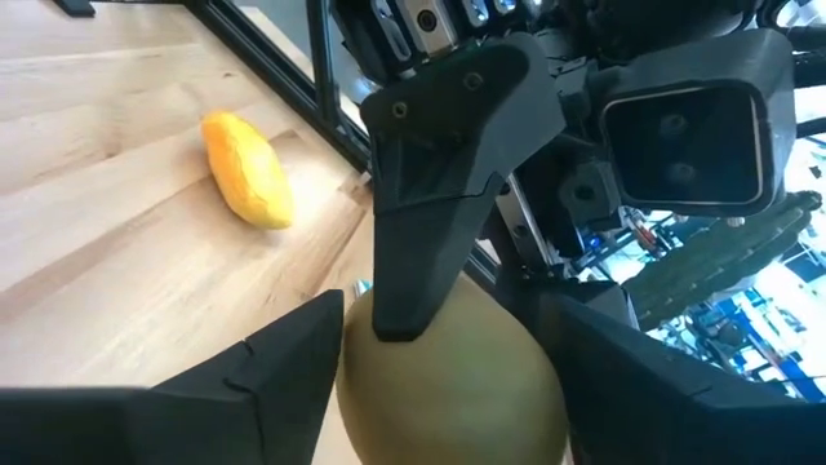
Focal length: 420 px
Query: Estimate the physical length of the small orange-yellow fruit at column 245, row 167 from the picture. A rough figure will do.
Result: approximately 11 centimeters
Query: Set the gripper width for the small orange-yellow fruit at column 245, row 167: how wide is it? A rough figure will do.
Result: approximately 5 centimeters
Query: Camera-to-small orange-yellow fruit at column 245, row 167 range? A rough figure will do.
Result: approximately 34 centimeters
